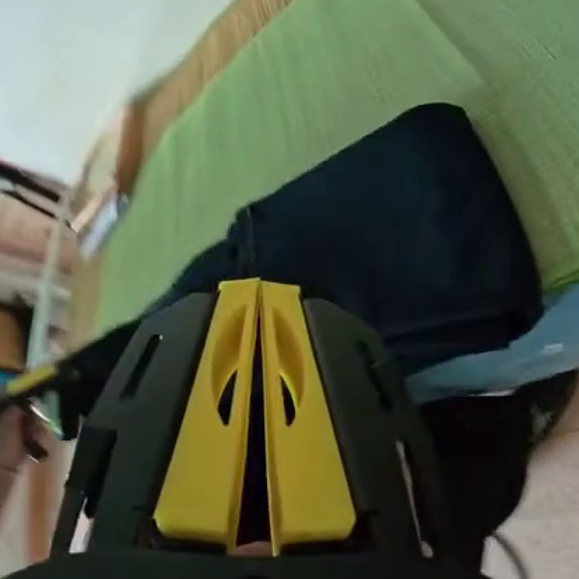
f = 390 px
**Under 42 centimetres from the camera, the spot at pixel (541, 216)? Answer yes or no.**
Yes

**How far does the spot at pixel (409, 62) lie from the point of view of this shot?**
29.7 centimetres

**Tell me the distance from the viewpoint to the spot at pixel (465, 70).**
25.8 centimetres

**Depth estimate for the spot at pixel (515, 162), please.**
22.1 centimetres

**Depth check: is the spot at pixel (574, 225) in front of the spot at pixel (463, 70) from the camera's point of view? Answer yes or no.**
Yes

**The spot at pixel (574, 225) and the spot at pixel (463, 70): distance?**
15.2 centimetres

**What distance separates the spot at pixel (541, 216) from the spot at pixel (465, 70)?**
13.9 centimetres

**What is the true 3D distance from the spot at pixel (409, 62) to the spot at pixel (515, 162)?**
14.2 centimetres

